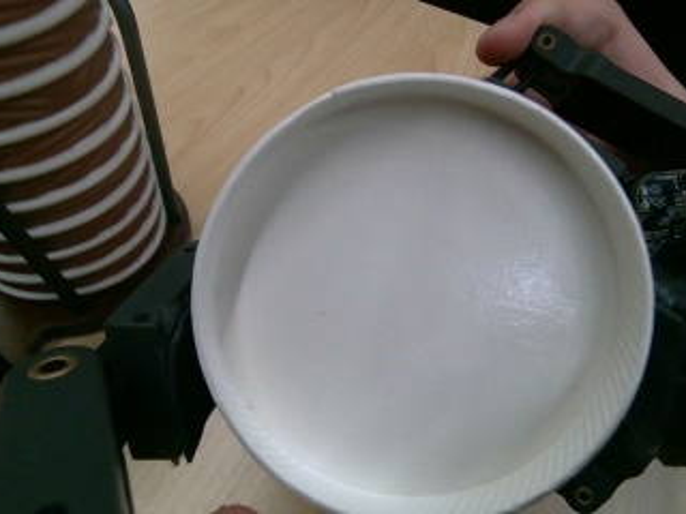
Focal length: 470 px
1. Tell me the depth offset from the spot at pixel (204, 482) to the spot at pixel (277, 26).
The extra depth of the spot at pixel (277, 26) over the spot at pixel (204, 482) is 23.8 centimeters.
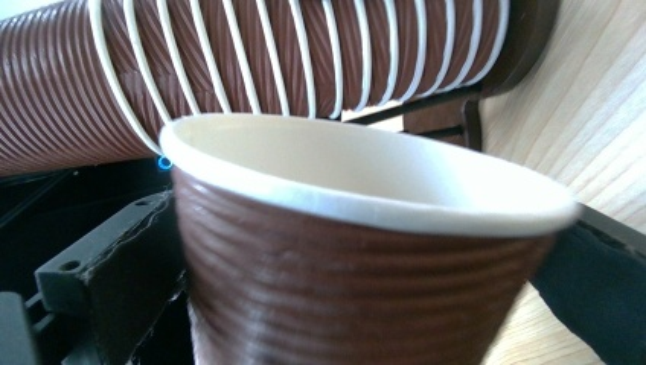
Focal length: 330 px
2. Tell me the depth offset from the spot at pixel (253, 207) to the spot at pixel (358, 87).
The extra depth of the spot at pixel (358, 87) over the spot at pixel (253, 207) is 11.7 centimeters.
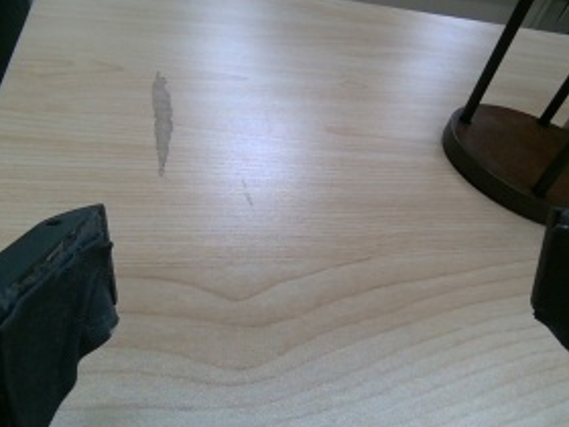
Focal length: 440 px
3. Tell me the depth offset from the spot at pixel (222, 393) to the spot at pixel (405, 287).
The extra depth of the spot at pixel (405, 287) over the spot at pixel (222, 393) is 4.6 centimeters.
